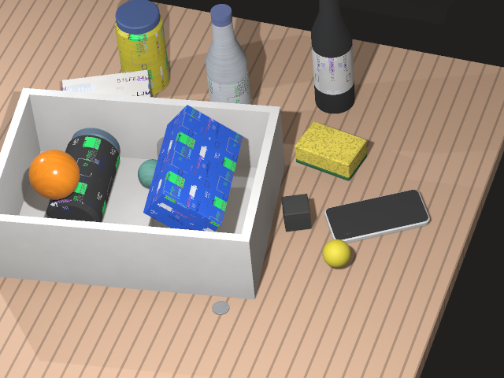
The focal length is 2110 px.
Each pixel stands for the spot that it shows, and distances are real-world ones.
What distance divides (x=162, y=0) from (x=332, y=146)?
4.896 feet

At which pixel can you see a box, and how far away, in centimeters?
(193, 172), 291.3 centimeters

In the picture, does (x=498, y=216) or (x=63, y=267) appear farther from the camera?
(x=498, y=216)

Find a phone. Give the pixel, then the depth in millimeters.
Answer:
[377,216], 3005 millimeters

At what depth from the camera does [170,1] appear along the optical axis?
4484 millimetres

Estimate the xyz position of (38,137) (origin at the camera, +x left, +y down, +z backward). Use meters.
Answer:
(0.315, -0.076, -3.127)

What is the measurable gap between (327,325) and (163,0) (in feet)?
5.685

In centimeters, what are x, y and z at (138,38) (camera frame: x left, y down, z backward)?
(16.7, -22.2, -312.5)

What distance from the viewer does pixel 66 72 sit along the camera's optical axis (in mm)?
3267

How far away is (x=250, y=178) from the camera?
3.080 metres

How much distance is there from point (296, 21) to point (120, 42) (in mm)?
1303

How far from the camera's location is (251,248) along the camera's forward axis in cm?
286.2

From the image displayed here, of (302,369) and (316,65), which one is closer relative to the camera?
(302,369)

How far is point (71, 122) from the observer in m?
3.091

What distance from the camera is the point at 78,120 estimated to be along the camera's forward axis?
121.50 inches

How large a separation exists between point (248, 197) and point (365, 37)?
137.2 centimetres

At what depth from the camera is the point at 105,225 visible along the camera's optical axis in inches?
113.19

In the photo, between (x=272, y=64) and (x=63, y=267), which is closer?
(x=63, y=267)

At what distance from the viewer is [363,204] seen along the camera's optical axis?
9.915ft
